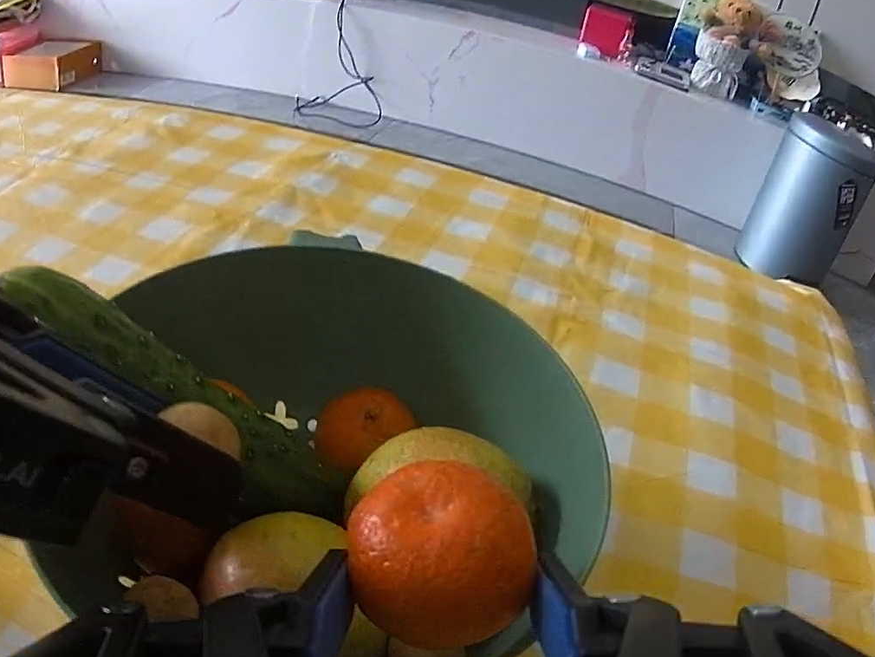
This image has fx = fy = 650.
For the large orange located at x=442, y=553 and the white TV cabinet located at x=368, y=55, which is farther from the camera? It would be the white TV cabinet.
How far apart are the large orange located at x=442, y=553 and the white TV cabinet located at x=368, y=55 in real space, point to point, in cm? The distance is about 176.0 cm.
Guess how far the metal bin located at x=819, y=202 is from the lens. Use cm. 123.5 cm.
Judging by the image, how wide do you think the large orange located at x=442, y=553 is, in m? Just about 0.040 m.
